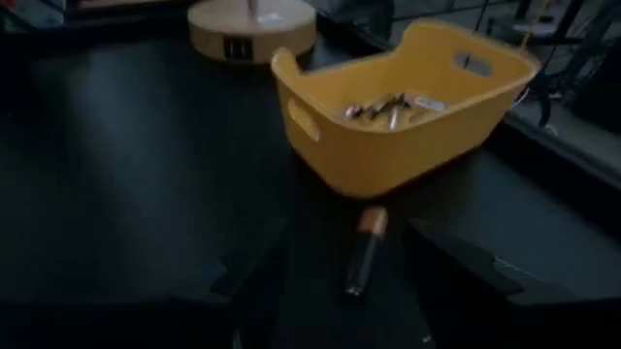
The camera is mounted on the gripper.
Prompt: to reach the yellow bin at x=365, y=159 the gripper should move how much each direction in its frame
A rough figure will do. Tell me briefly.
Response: I'd say 2 centimeters right, 1 centimeter up and 5 centimeters forward.

